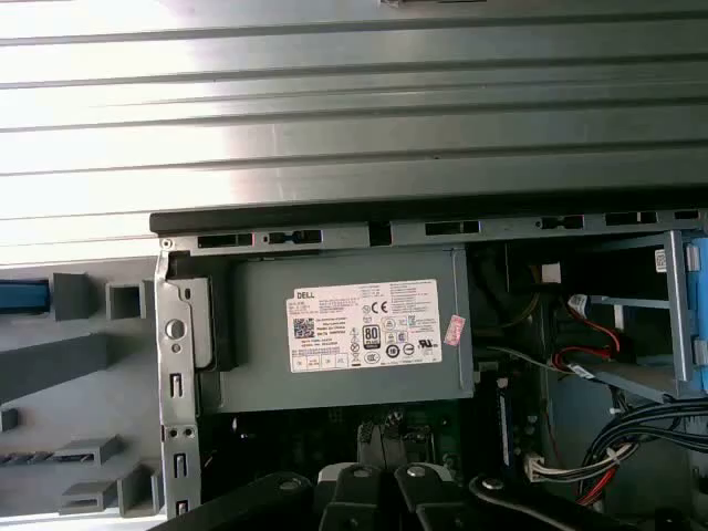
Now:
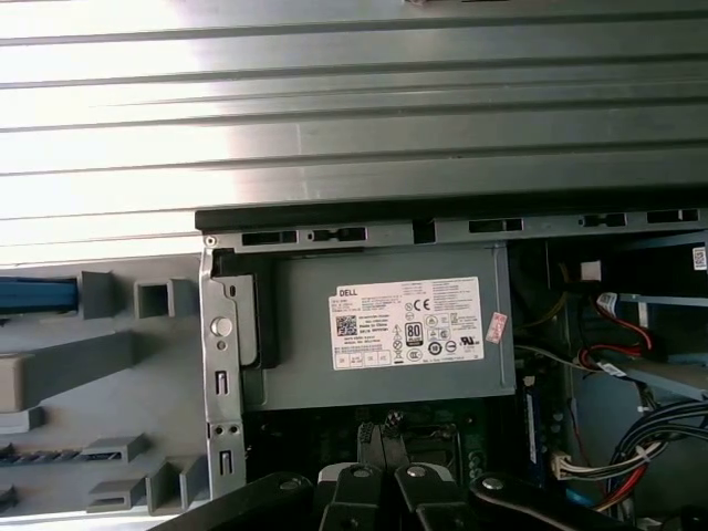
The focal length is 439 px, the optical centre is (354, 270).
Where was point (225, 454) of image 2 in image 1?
[179, 456]
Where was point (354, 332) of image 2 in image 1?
[311, 334]
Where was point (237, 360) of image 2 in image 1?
[192, 362]
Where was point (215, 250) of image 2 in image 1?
[170, 253]
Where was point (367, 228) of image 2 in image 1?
[323, 230]
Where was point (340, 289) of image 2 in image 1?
[297, 291]
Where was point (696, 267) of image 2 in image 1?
[658, 269]
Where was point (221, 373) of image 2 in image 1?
[176, 375]
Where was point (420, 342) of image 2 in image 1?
[378, 345]
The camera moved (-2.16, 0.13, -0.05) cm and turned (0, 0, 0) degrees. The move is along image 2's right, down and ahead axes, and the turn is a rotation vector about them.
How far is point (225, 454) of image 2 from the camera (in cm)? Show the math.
Same point in image 1: (179, 456)
Lens distortion: small
With the camera's turn undone = (179, 456) rotated by (0, 0, 0) degrees = (179, 456)
Disparity in x = 179 - 225 = -46 px
Pixels from centre = 179 - 354 = -175 px
Depth = (focal length * move right - pixels from centre * move ahead) / disparity = (439 * (-2.16) - (-175) * (-0.05)) / (-46) = (-948.24 - 8.75) / (-46) = -956.99 / (-46) = 20.8 cm
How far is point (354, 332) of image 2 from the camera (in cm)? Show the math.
Same point in image 1: (311, 334)
Lens distortion: small
With the camera's turn undone = (311, 334) rotated by (0, 0, 0) degrees = (311, 334)
Disparity in x = 311 - 354 = -43 px
Pixels from centre = 311 - 354 = -43 px
Depth = (focal length * move right - pixels from centre * move ahead) / disparity = (439 * (-2.16) - (-43) * (-0.05)) / (-43) = (-948.24 - 2.15) / (-43) = -950.39 / (-43) = 22.1 cm
